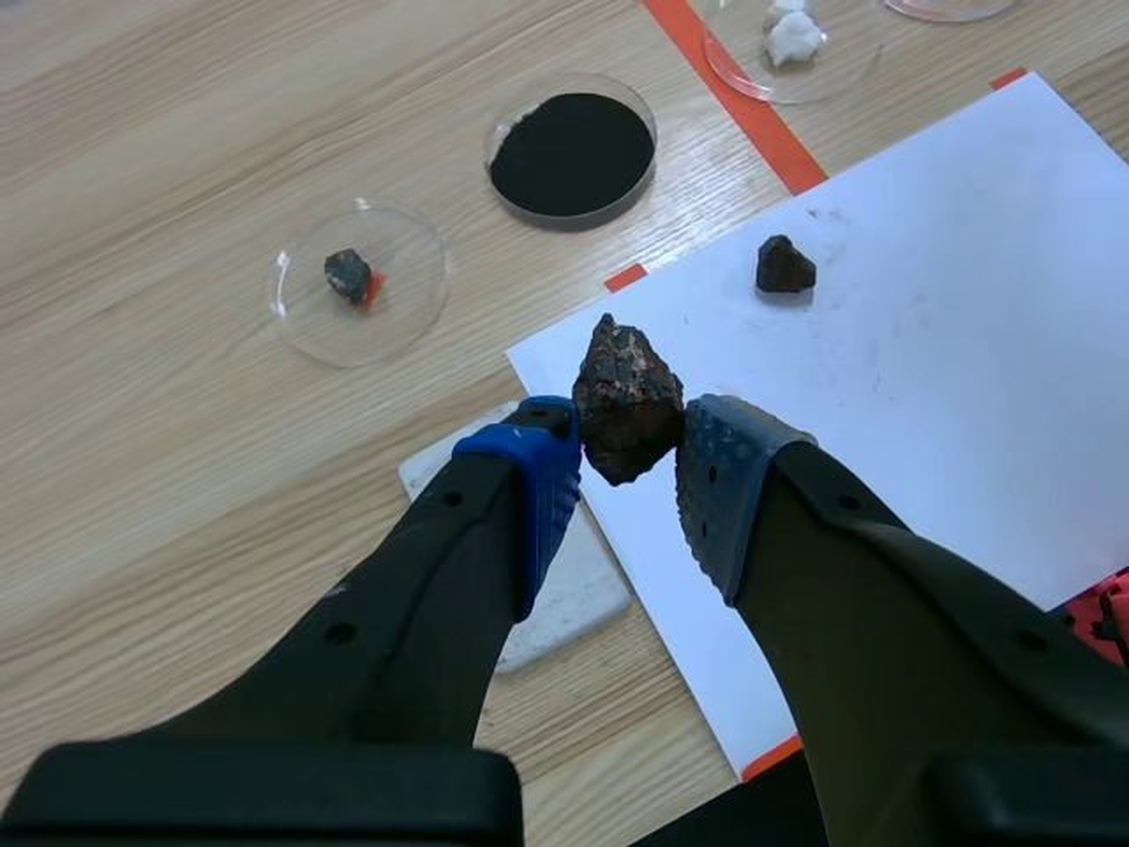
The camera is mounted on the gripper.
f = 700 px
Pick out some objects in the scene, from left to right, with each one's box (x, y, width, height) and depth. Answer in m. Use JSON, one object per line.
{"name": "petri dish", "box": [270, 198, 178, 169], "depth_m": 0.351}
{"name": "petri dish", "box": [483, 72, 175, 159], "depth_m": 0.352}
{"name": "black powder", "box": [490, 94, 164, 123], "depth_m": 0.351}
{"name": "white paper sheet", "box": [510, 76, 619, 695], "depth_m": 0.303}
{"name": "petri dish", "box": [702, 0, 184, 104], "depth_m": 0.360}
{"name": "white rock", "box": [767, 11, 59, 56], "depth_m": 0.347}

